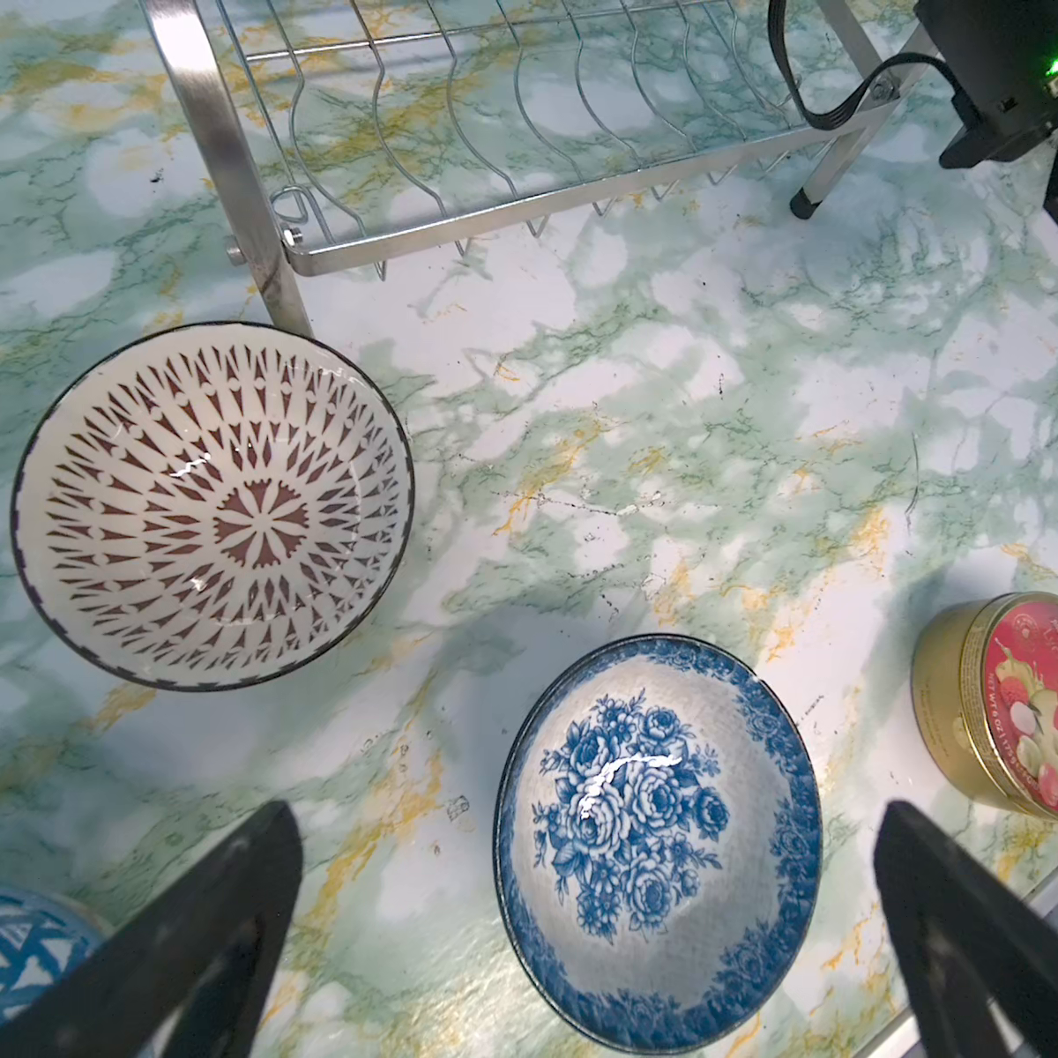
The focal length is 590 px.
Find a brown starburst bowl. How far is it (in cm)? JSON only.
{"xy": [210, 519], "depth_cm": 22.8}
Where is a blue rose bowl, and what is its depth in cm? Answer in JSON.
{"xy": [657, 809], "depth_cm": 24.8}
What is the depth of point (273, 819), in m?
0.090
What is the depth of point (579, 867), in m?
0.231
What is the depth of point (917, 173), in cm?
42.2
